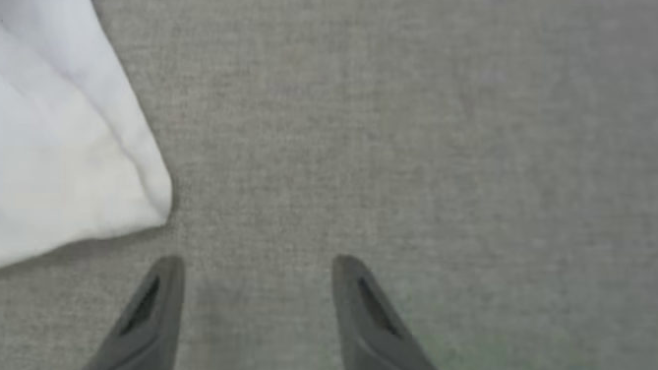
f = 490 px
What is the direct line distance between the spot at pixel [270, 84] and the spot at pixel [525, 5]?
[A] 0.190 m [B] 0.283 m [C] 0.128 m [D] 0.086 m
D
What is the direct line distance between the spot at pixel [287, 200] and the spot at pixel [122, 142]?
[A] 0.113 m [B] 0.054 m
B
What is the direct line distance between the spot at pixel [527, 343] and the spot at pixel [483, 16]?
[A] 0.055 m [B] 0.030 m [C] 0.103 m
C
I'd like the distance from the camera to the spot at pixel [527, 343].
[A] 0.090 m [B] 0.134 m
B
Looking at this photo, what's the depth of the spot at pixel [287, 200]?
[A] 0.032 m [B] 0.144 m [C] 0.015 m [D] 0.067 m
B
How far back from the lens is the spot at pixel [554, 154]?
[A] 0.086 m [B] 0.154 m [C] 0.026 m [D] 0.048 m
B
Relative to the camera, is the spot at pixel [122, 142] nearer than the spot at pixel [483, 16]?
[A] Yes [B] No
A
